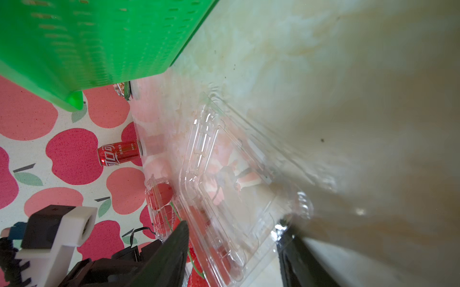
How far past the fingertips, in the pointing direction, is the lid seen at x=235, y=198 (centimeters)? No need to be exact. about 3 centimeters
